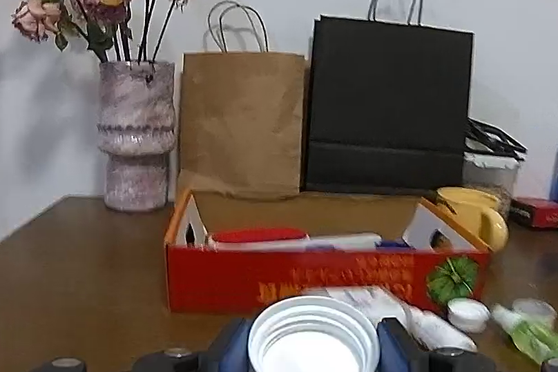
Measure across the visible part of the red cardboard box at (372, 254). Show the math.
Real size ≈ 32.5 cm
Edge pixels: (165, 252), (489, 256)
Apparent size = √((489 − 165)² + (256 − 252)²) = 324 px
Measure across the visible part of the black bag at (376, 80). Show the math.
Real size ≈ 25.7 cm
Edge pixels: (309, 76), (469, 86)
Apparent size = √((469 − 309)² + (86 − 76)²) = 160 px
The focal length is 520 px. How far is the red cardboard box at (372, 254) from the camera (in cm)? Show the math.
Distance from the camera = focal length × real size ÷ apparent size = 520 × 32.5 ÷ 324 = 52.2 cm
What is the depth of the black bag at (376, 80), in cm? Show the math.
Distance from the camera = focal length × real size ÷ apparent size = 520 × 25.7 ÷ 160 = 83.5 cm
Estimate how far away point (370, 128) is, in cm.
79.8
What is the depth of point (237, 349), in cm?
12.7
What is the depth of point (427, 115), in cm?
79.7
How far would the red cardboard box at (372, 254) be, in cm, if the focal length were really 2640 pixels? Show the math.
Distance from the camera = focal length × real size ÷ apparent size = 2640 × 32.5 ÷ 324 = 264.8 cm
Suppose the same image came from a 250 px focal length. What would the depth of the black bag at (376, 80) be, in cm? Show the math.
Distance from the camera = focal length × real size ÷ apparent size = 250 × 25.7 ÷ 160 = 40.2 cm
